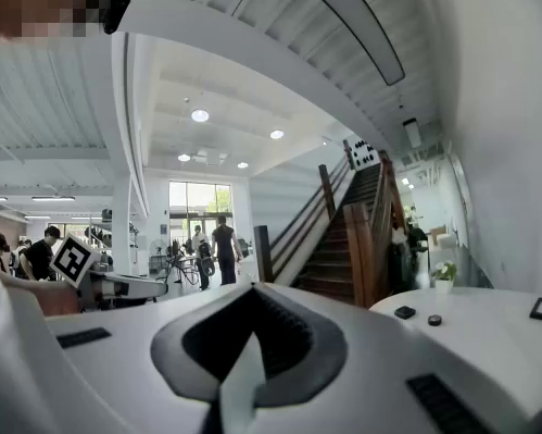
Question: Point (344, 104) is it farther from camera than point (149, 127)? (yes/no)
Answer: No

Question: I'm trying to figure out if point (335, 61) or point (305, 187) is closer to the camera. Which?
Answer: point (335, 61)

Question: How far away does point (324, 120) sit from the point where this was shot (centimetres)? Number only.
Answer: 579

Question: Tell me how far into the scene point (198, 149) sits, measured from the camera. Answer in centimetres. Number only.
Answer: 623

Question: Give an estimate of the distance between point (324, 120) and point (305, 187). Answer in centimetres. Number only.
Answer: 434

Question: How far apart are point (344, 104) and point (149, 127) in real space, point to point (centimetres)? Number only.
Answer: 623

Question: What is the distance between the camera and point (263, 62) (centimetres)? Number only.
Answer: 95

